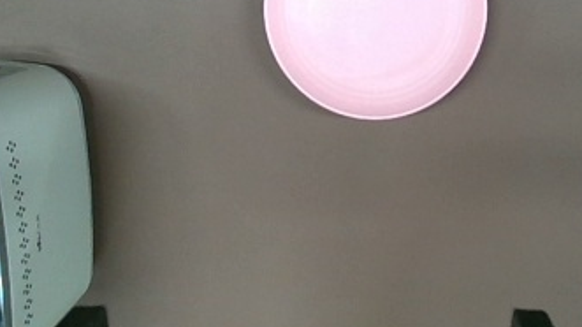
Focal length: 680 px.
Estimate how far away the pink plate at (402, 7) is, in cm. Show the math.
Physical size ≈ 19.9 cm
Edge pixels: (264, 7), (486, 7)
Size in the image = 486 − 264 = 222 px
Distance from the camera = focal length × physical size ÷ size in the image = 680 × 19.9 ÷ 222 = 61.0 cm
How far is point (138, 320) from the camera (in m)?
0.702
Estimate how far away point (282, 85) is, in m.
0.650
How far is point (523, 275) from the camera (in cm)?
67.6
